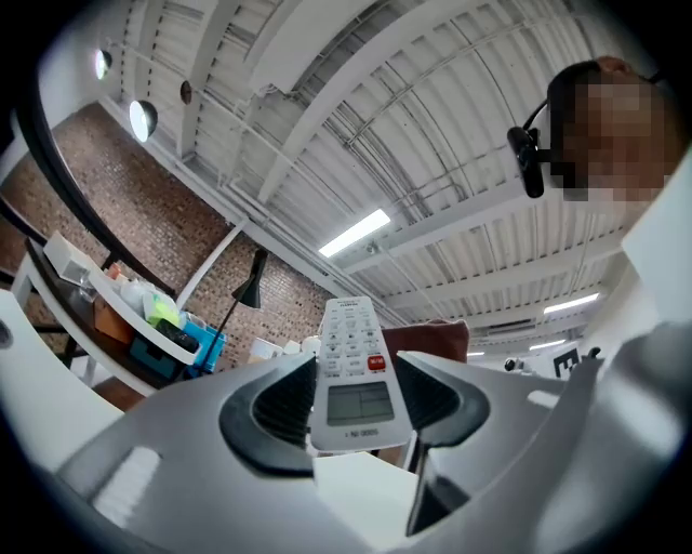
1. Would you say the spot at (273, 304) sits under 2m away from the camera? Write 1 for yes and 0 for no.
0
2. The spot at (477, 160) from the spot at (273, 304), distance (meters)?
Looks like 3.36m.
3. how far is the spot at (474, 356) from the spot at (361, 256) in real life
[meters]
My estimate is 5.58m.
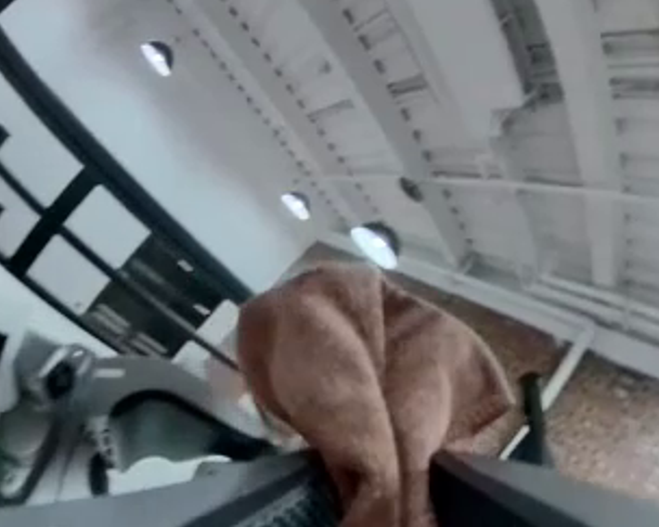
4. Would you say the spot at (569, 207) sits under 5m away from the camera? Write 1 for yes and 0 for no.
1
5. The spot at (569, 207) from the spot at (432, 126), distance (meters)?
Looks like 1.41m.
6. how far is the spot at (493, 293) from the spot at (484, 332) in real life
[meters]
My estimate is 0.47m.
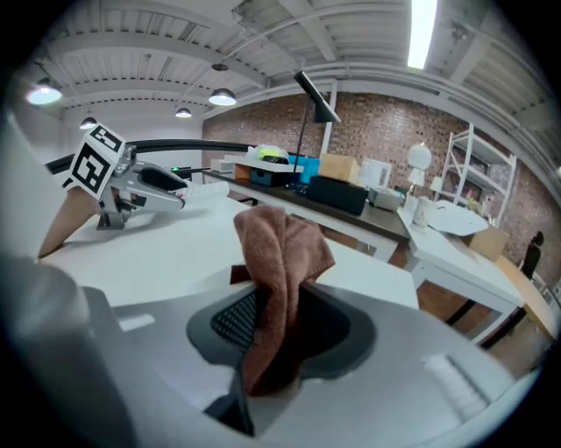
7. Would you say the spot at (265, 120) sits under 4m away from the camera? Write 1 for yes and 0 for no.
1
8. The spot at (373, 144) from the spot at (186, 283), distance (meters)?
Looks like 2.67m.
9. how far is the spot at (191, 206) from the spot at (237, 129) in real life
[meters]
My estimate is 4.36m.
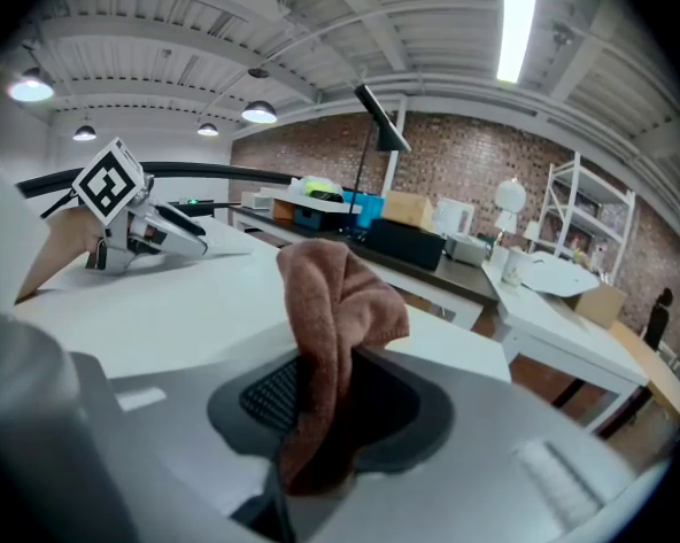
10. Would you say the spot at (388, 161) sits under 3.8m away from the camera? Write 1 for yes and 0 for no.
1
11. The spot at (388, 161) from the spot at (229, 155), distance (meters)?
Looks like 5.35m.
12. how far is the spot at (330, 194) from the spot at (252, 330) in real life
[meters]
My estimate is 0.51m.
